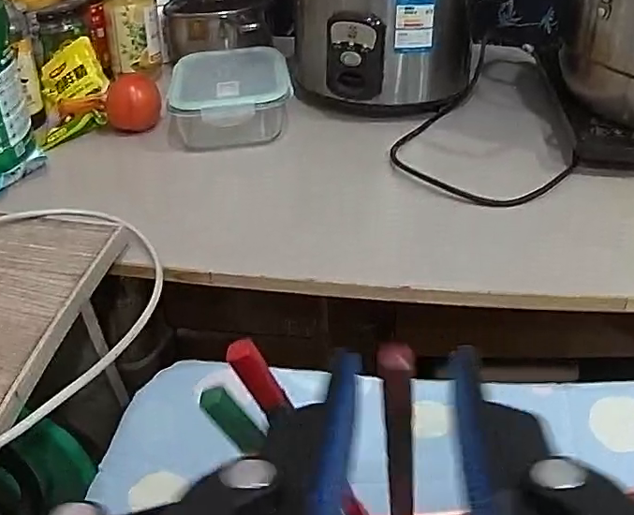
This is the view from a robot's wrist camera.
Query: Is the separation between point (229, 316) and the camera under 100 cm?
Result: yes
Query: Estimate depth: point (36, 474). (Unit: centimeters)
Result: 54.0 cm
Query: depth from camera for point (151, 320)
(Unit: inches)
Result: 26.9 in
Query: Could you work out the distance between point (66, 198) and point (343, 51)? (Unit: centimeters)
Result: 36.2 cm
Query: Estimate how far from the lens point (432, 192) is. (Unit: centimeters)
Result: 57.6 cm
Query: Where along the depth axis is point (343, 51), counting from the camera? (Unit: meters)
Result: 0.651 m
